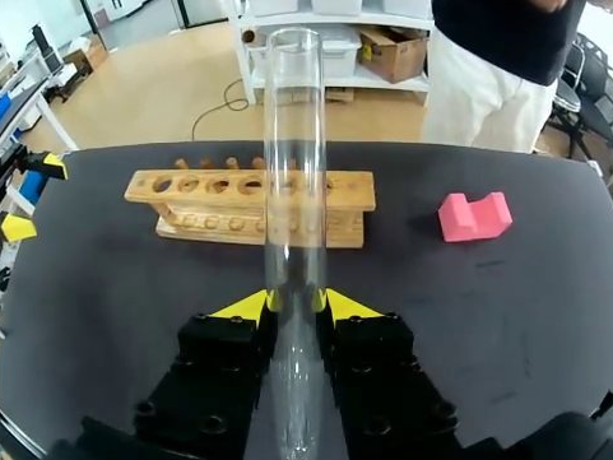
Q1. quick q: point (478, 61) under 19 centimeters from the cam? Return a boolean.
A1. false

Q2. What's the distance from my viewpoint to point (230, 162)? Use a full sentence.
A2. The camera's distance to point (230, 162) comes out to 25.1 centimeters.

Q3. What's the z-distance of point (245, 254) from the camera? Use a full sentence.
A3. From the viewpoint of this photo, point (245, 254) is 28.8 centimeters away.

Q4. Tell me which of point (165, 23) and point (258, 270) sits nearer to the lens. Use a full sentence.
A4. The nearer to the camera, of point (165, 23) and point (258, 270), is point (258, 270).

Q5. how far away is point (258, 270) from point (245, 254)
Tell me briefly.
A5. Straight-line distance, point (245, 254) to point (258, 270): 2.4 centimeters.

